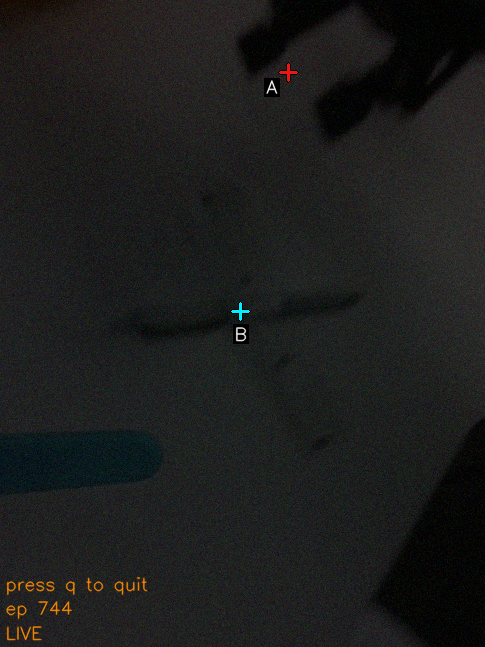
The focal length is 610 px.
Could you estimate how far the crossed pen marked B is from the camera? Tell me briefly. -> It's roughly 35.6 cm from the lens.
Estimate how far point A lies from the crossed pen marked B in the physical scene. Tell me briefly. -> Somewhere around 18.9 cm.
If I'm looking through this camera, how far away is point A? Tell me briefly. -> That's 43.5 cm.
